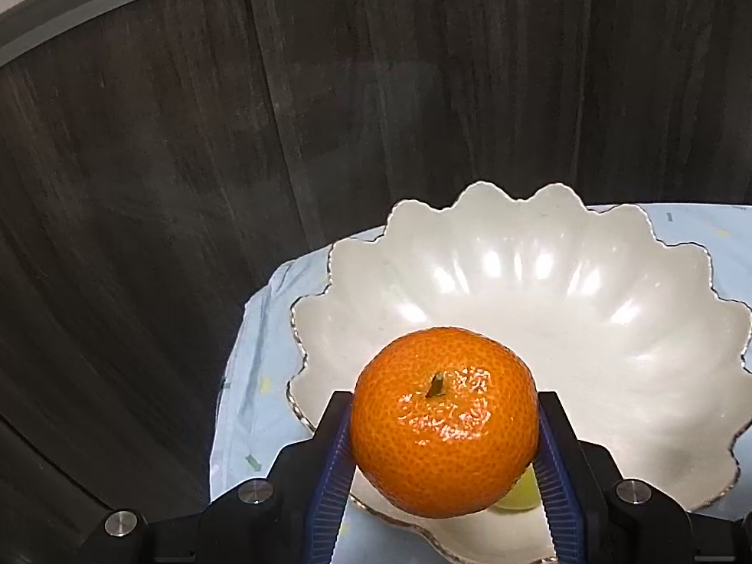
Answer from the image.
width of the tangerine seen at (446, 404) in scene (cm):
4.1
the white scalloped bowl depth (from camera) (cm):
33.4
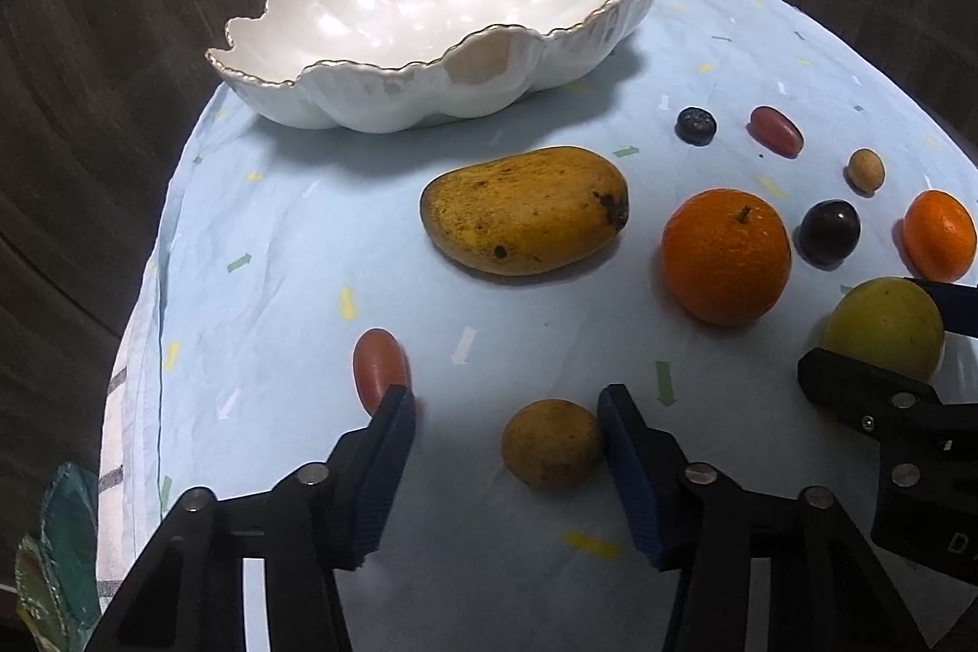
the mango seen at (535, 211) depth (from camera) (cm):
13.1
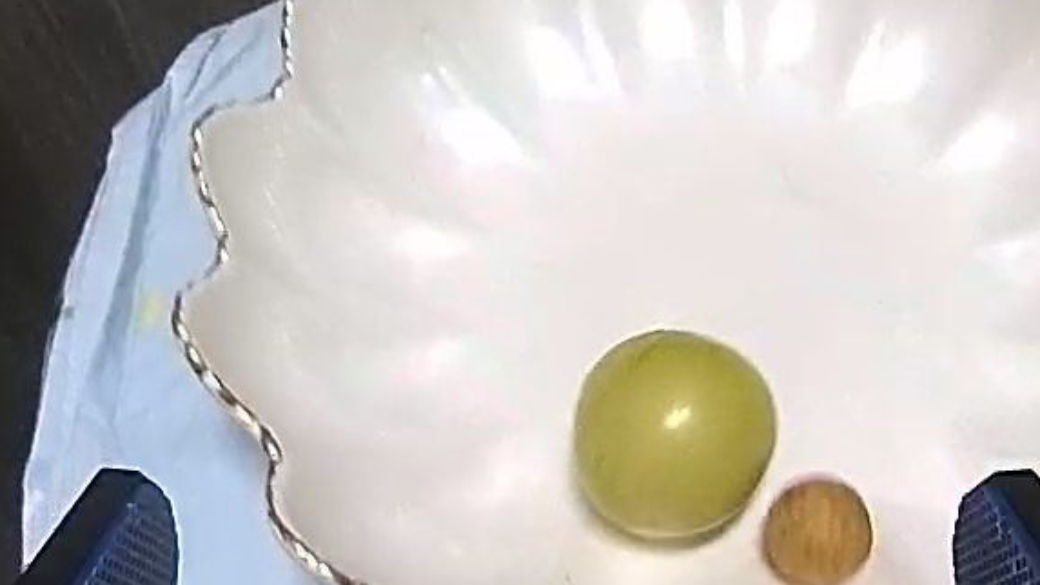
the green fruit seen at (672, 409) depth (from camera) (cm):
24.2
